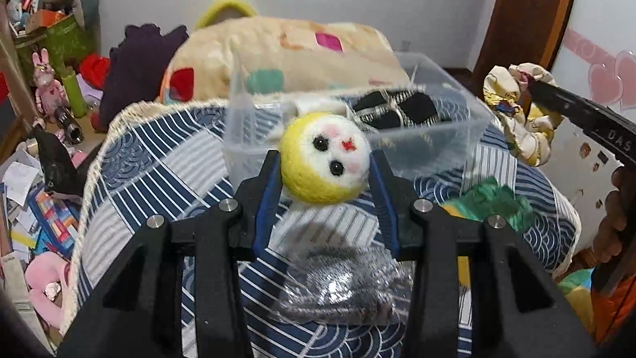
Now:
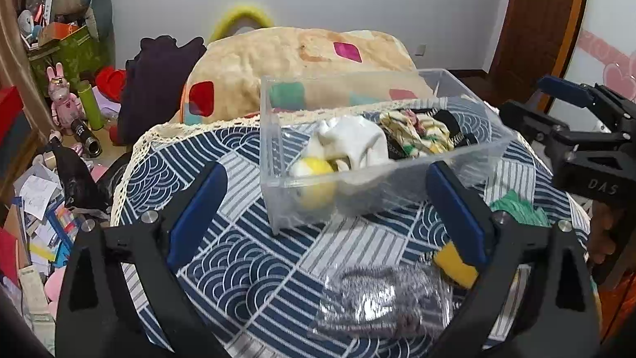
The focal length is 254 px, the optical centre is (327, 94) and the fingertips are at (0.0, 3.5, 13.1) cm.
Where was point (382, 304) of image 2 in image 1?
[349, 286]
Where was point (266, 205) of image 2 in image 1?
[231, 178]
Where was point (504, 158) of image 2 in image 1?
[483, 144]
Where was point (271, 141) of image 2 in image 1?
[243, 119]
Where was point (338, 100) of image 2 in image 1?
[315, 85]
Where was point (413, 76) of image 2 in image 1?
[393, 66]
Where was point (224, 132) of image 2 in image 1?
[198, 112]
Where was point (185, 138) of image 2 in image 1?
[159, 116]
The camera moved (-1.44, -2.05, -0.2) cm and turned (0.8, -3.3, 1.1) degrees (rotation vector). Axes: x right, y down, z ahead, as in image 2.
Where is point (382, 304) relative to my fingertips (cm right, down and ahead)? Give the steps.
In image 1: (349, 286)
Lens distortion: too large to triangulate
Depth by eye ≈ 12.3 cm
Right of the camera ≈ 3.7 cm
Down from the camera ≈ 14.1 cm
From the fingertips = (right, down, depth) - fingertips = (3.7, 14.1, 12.3) - (0.0, 3.5, 13.1) = (3.7, 10.6, -0.8) cm
Between the fingers? no
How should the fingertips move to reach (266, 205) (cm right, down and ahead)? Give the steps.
In image 1: (231, 178)
Lens distortion: too large to triangulate
Depth by eye ≈ 16.9 cm
Right of the camera ≈ -4.4 cm
Down from the camera ≈ 8.1 cm
From the fingertips = (right, down, depth) - fingertips = (-4.4, 8.1, 16.9) - (0.0, 3.5, 13.1) = (-4.4, 4.6, 3.8) cm
Between the fingers? no
